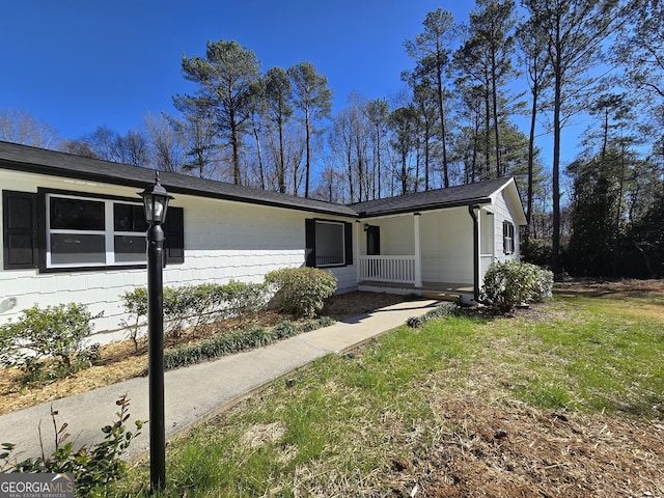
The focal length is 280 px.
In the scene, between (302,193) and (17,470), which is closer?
(17,470)

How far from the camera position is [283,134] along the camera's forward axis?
19.7 meters

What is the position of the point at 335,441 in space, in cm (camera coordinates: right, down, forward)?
(3, 166, 239)

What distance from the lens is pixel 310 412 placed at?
2779 millimetres

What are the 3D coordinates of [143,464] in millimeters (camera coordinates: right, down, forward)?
(-1435, 1640, 2119)

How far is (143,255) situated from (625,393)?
752 centimetres

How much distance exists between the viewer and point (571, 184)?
19.2 m

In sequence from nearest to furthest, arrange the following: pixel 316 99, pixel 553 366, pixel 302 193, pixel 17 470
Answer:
pixel 17 470 → pixel 553 366 → pixel 316 99 → pixel 302 193

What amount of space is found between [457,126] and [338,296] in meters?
16.9

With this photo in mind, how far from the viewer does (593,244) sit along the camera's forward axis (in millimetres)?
13812

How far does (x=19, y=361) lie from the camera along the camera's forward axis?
155 inches

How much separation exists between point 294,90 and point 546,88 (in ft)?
48.4

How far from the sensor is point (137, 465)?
210 cm

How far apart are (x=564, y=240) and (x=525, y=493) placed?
20346 mm

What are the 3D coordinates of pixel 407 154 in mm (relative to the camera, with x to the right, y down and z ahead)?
(5814, -7338, 21500)

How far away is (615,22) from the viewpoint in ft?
42.2

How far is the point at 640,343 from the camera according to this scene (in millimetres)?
4715

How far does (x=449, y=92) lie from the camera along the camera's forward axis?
60.4 ft

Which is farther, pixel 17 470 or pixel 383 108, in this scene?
pixel 383 108

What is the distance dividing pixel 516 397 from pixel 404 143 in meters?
20.6

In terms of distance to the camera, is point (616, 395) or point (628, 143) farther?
point (628, 143)

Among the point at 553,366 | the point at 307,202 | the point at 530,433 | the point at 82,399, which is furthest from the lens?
the point at 307,202

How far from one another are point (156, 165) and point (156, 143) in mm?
1471
